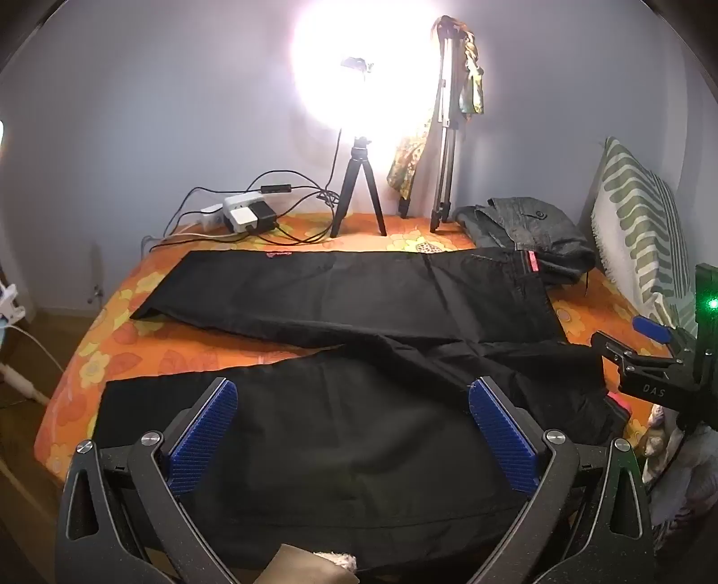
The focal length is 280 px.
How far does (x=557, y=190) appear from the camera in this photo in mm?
593

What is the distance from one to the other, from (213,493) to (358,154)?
1.765ft

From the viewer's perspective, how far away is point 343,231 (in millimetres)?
560

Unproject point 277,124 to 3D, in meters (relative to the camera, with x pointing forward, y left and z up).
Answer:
(0.493, 0.162, 0.371)

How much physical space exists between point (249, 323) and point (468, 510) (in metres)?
0.300

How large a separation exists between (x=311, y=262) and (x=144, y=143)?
0.561 metres

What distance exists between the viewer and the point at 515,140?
0.522m

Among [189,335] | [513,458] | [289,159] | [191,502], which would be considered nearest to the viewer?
[513,458]

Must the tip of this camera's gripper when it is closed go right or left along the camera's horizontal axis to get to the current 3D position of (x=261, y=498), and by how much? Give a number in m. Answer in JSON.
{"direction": "left", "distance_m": 0.072}

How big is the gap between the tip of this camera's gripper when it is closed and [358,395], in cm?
14.3

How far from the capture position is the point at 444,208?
24.52 inches

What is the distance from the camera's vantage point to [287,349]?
303 millimetres

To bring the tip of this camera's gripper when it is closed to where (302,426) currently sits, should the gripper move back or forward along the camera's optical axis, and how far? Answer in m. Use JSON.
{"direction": "forward", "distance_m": 0.097}

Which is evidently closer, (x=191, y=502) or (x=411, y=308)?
(x=191, y=502)

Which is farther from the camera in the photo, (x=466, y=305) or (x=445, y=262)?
(x=445, y=262)

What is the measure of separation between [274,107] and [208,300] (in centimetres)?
42.5

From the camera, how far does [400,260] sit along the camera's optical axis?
1.501ft

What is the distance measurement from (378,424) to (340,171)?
525 mm

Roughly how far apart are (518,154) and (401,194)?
336 millimetres

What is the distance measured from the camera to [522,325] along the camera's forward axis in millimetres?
344

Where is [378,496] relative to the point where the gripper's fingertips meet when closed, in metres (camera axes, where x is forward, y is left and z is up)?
(0.049, -0.020, -0.122)

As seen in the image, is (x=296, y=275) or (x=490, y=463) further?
(x=296, y=275)

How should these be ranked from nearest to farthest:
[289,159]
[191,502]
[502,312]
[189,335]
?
[191,502] → [189,335] → [502,312] → [289,159]

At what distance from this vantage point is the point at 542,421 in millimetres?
213

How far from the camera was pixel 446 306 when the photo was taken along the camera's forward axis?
1.227 feet

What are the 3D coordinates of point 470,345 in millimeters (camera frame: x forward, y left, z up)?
(293, -132, -53)

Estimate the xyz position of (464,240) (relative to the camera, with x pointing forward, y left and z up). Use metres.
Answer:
(0.571, -0.245, 0.128)
